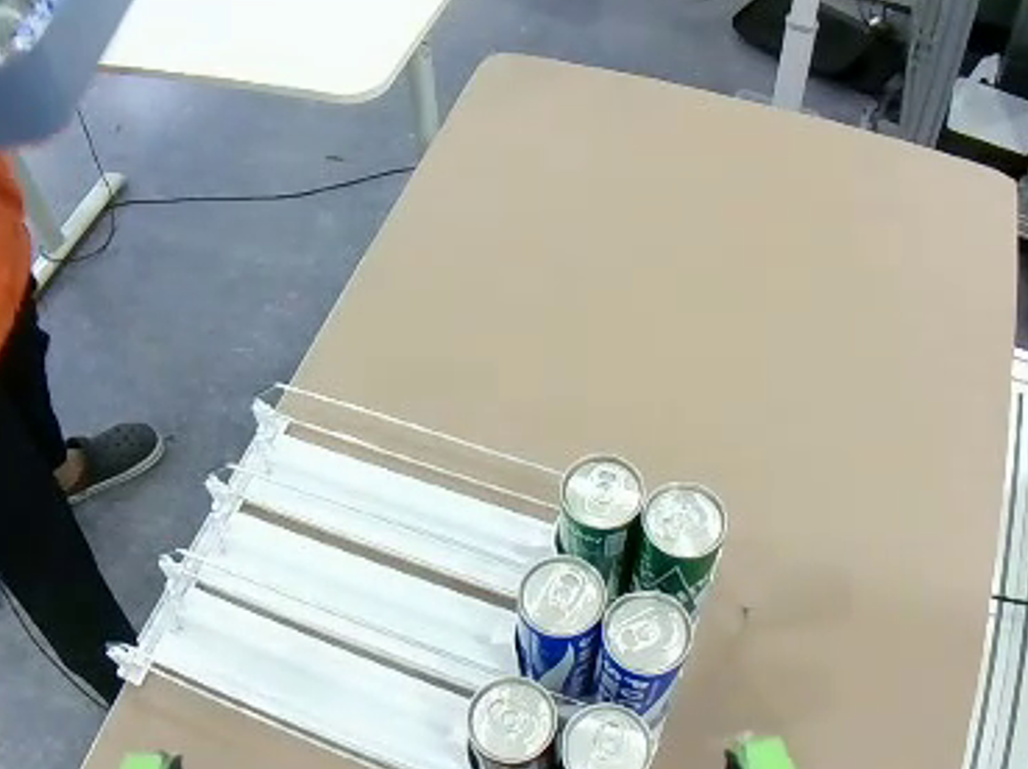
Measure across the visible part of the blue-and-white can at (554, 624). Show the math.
Actual span ~ 4.8 cm
Edges: (518, 620), (601, 631)
Span in the image = sqrt((601 - 518)**2 + (631 - 620)**2) = 84 px
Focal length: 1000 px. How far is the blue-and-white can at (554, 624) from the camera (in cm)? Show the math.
Depth = focal length * actual span / span in the image = 1000 * 4.8 / 84 = 57.1 cm
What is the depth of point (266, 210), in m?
2.247
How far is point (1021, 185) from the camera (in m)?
1.821
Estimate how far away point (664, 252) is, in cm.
89.3
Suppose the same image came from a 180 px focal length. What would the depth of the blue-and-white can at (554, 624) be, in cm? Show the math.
Depth = focal length * actual span / span in the image = 180 * 4.8 / 84 = 10.3 cm
